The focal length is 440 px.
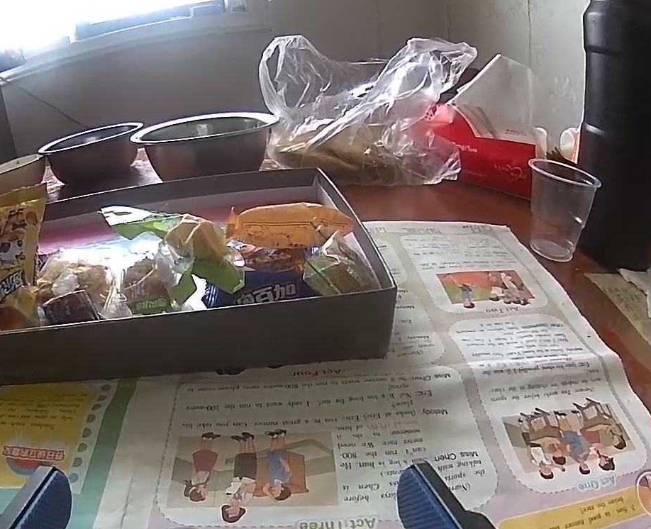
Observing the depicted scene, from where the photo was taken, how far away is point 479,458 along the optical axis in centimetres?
16.7

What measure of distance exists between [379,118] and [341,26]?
1.117 m

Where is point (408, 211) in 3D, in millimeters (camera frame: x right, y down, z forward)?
(81, -52, 417)

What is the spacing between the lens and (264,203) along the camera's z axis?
399mm

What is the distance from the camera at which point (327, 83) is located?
48.9 centimetres

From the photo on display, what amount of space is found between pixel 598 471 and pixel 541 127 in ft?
1.446

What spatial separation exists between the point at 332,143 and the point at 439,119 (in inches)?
5.82

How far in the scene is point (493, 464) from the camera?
16.4cm

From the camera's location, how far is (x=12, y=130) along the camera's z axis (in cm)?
117.3

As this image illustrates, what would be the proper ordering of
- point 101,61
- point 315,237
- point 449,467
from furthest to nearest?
point 101,61
point 315,237
point 449,467

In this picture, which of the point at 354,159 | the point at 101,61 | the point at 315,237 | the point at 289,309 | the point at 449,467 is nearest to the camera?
the point at 449,467

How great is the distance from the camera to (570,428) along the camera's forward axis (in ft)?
0.594

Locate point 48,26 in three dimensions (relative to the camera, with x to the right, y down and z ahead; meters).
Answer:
(-0.879, -0.897, 1.134)

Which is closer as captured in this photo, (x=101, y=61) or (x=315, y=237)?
(x=315, y=237)

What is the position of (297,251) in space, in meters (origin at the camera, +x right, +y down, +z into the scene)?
(-0.016, -0.008, 0.258)

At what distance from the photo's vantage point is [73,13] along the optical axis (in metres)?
1.152

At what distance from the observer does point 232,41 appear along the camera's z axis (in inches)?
50.07

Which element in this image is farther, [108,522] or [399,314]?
[399,314]

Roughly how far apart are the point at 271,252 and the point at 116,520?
16.8 centimetres

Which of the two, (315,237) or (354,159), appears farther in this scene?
(354,159)

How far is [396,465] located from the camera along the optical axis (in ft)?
0.539

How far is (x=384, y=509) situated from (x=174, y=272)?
0.147 meters

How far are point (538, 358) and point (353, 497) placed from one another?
0.137 m
